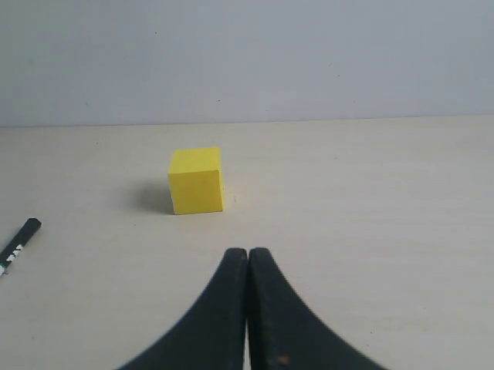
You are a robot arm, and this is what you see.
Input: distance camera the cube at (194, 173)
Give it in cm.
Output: Its depth is about 41.6 cm.
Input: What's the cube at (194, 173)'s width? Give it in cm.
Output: Probably around 5.8 cm.
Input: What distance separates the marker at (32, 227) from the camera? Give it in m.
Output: Depth: 0.425 m.
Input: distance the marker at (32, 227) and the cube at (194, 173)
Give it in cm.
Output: About 19.1 cm, straight-line.
